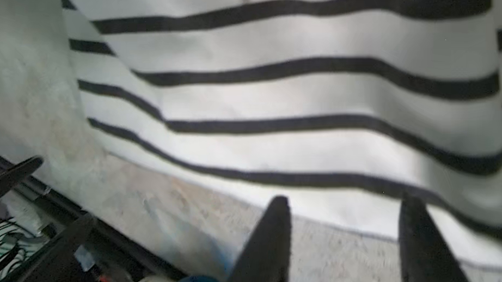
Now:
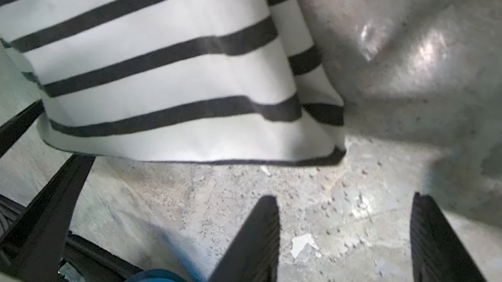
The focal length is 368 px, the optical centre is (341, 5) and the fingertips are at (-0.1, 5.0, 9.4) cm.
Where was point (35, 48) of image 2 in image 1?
[170, 85]
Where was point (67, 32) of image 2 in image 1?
[218, 80]
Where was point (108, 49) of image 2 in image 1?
[261, 104]
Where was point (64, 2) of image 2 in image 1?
[225, 53]
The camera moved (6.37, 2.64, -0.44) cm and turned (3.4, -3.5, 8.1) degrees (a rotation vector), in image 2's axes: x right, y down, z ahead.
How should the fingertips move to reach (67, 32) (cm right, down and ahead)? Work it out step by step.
Match in image 1: (218, 80)
Lens distortion: small
Corrected for the turn = (218, 80) rotated by (-3.4, 3.5, -8.1) degrees = (254, 117)
Disparity in x = 254 − 67 = 187 px
Pixels from centre = 254 − 341 = -87 px
Depth = (focal length × move right − pixels from centre × move ahead) / disparity = (368 × 6.37 − (-87) × (-0.44)) / 187 = (2344.16 − 38.28) / 187 = 2305.88 / 187 = 12.3 cm
Right of the camera = (x − centre x) × depth / focal length = (67 − 341) × 12.3 / 368 = -9.2 cm
Down from the camera = (y − centre y) × depth / focal length = (32 − 5) × 12.3 / 368 = 0.9 cm
Offset = (right, down, depth) − fingertips = (-9.2, 0.9, 12.3) − (-0.1, 5.0, 9.4) = (-9.1, -4.1, 2.9) cm
Would closing now pinch that exact spot? no
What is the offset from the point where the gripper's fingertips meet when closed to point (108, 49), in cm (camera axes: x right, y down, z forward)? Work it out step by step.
Match in image 1: (261, 104)
Lens distortion: small
Corrected for the turn = (261, 104) rotated by (-3.4, 3.5, -8.1) degrees = (299, 135)
Disparity in x = 299 − 108 = 191 px
Pixels from centre = 299 − 341 = -42 px
Depth = (focal length × move right − pixels from centre × move ahead) / disparity = (368 × 6.37 − (-42) × (-0.44)) / 191 = (2344.16 − 18.48) / 191 = 2325.68 / 191 = 12.2 cm
Right of the camera = (x − centre x) × depth / focal length = (108 − 341) × 12.2 / 368 = -7.7 cm
Down from the camera = (y − centre y) × depth / focal length = (49 − 5) × 12.2 / 368 = 1.5 cm
Offset = (right, down, depth) − fingertips = (-7.7, 1.5, 12.2) − (-0.1, 5.0, 9.4) = (-7.6, -3.5, 2.8) cm
Would closing now pinch that exact spot? no
